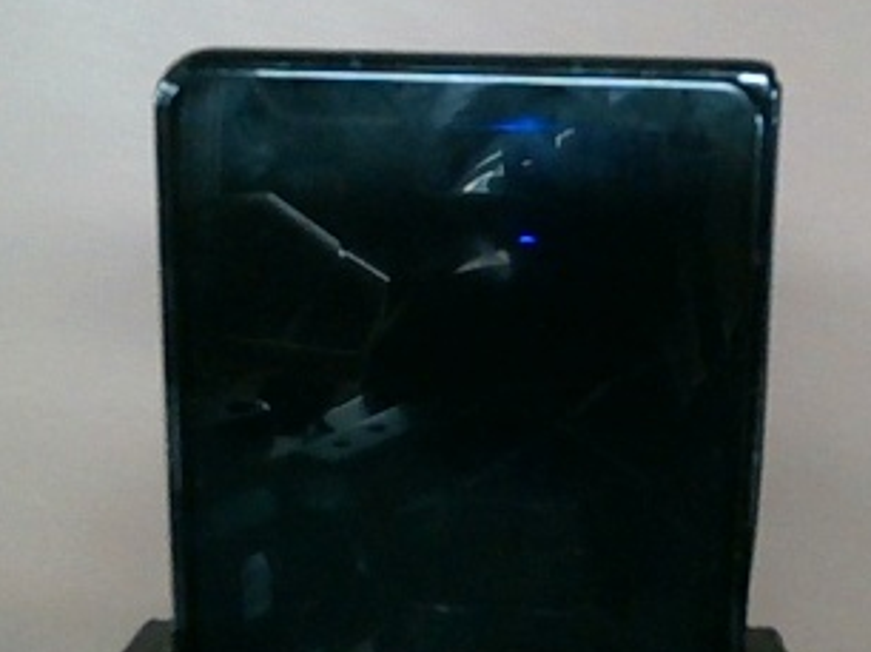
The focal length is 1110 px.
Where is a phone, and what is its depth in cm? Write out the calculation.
Location: (468, 280)
Edge pixels: (172, 485), (755, 485)
Size in pixels = 755 − 172 = 583 px
Real size ≈ 6.7 cm
Depth = focal length × real size / size in pixels = 1110 × 6.7 / 583 = 12.8 cm
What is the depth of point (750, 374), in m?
0.122
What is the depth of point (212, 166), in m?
0.122
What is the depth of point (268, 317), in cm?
12.5
